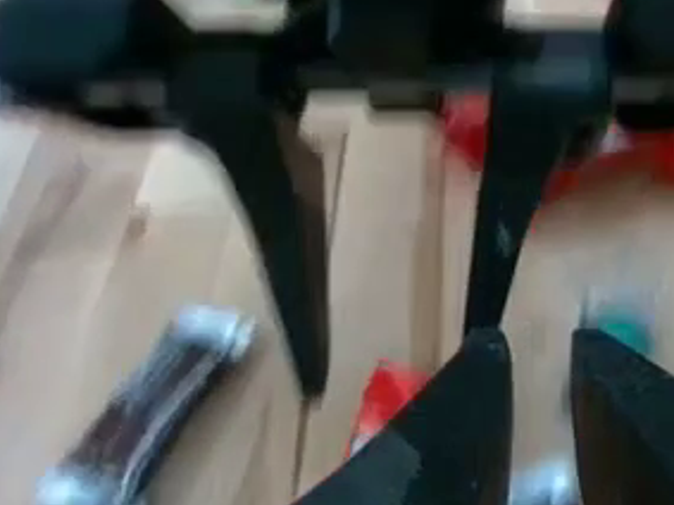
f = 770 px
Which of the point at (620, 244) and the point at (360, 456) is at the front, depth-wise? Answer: point at (360, 456)
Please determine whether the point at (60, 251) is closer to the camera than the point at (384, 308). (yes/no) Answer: No.
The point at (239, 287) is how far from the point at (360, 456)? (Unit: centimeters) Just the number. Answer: 23.4
